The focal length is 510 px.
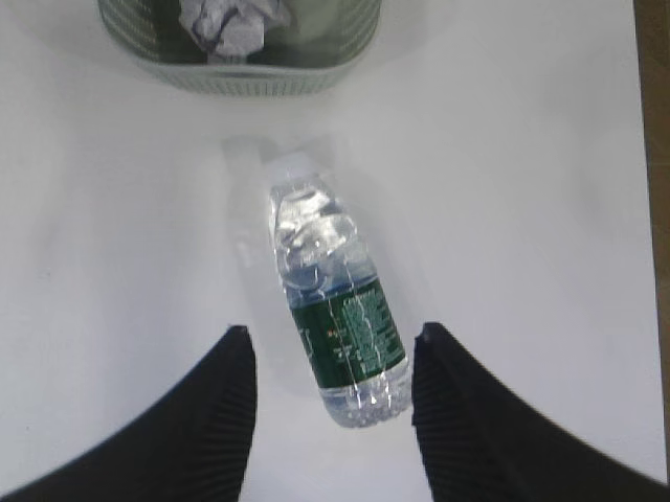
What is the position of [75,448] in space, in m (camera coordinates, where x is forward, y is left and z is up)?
(0.343, 0.173, -0.144)

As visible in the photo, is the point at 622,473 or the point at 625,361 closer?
the point at 622,473

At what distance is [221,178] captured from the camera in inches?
14.12

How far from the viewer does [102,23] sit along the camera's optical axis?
0.867ft

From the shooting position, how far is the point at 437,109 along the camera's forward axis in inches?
14.81

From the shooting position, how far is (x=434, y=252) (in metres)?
0.373

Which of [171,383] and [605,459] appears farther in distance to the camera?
[171,383]

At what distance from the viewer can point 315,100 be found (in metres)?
0.367

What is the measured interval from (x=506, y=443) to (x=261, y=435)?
31.6 cm

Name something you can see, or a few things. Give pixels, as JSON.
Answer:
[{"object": "water bottle", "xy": [337, 310]}]

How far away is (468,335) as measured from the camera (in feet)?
1.228

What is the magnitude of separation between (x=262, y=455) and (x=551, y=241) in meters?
0.258

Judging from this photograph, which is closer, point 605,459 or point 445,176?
point 605,459

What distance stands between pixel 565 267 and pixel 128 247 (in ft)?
1.029

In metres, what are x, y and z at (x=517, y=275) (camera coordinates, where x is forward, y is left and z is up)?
(0.379, -0.133, -0.033)

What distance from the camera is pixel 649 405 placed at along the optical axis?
0.389m

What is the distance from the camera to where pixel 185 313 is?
0.353 m

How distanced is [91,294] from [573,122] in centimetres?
36.5
